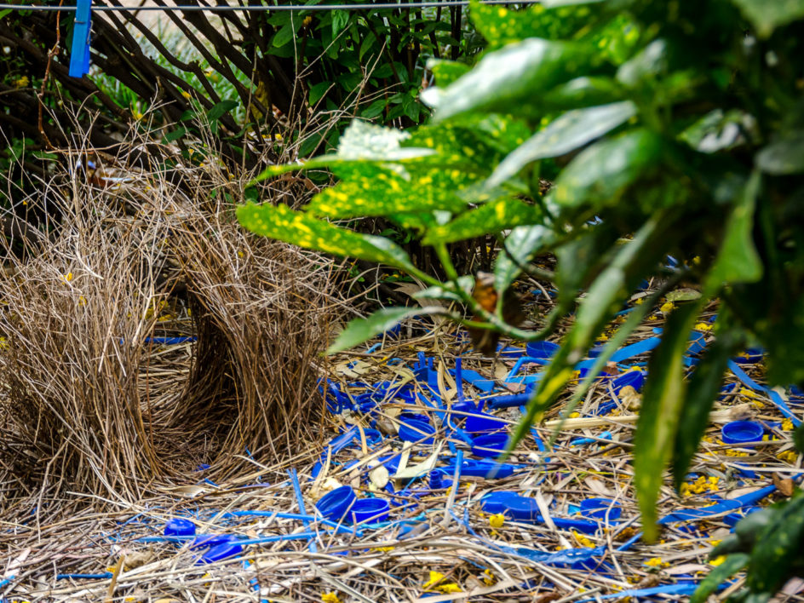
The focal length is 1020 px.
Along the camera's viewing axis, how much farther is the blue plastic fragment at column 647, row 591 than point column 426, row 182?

10.6 inches

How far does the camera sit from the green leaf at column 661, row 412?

21.8 inches

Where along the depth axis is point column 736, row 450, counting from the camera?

44.7 inches

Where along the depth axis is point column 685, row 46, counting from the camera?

21.8 inches

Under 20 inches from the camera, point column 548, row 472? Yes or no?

no

